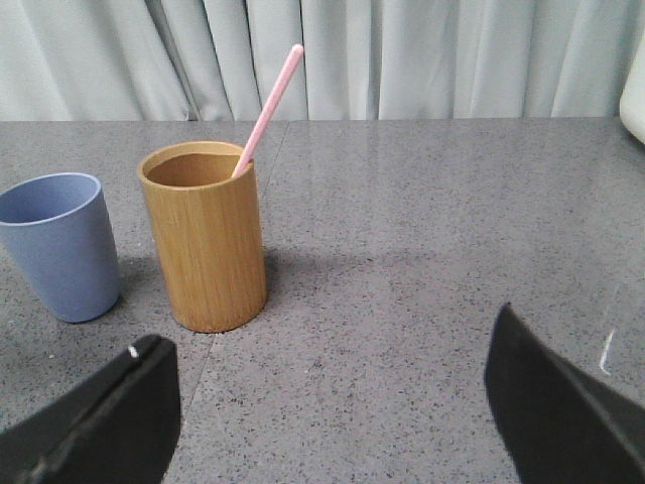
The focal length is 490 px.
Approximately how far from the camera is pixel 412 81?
2.426ft

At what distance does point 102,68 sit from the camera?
2.485 feet

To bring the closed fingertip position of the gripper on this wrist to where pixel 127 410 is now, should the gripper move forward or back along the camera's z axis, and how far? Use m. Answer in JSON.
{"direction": "back", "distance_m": 0.026}

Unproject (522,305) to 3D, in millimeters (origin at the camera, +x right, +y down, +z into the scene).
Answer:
(168, 62, 412)

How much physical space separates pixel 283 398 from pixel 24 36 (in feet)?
2.318

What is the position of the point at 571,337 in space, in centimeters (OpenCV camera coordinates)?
(19.2, 8.1, 38.0)

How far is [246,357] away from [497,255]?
0.253 meters

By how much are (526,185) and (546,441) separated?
0.541 m

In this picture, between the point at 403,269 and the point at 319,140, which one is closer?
the point at 403,269

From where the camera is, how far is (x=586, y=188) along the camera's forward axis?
1.871ft

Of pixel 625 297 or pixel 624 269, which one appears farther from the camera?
pixel 624 269

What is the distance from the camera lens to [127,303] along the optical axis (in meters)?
0.433

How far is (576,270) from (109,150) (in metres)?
0.605

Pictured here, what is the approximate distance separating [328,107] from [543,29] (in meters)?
0.317

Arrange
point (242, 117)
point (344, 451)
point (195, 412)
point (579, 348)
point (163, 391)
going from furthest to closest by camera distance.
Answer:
point (242, 117), point (579, 348), point (195, 412), point (344, 451), point (163, 391)

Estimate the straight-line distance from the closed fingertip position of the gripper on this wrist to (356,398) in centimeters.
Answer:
23.9

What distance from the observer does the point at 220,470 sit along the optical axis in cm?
30.1

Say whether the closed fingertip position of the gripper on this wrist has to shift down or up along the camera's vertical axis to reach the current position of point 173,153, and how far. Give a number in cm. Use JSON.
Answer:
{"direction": "up", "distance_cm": 9.1}

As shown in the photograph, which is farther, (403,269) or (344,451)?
(403,269)

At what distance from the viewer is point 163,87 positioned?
30.36 inches

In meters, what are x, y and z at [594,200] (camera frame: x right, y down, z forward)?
(0.300, -0.033, 0.546)

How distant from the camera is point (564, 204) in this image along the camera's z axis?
21.35 inches

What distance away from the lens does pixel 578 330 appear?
1.268ft

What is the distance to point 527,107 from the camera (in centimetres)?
75.3

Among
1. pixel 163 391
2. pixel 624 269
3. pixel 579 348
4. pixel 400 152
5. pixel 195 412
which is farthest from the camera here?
pixel 400 152

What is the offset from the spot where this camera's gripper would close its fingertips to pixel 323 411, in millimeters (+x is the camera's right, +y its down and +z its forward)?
(0, 89, 216)
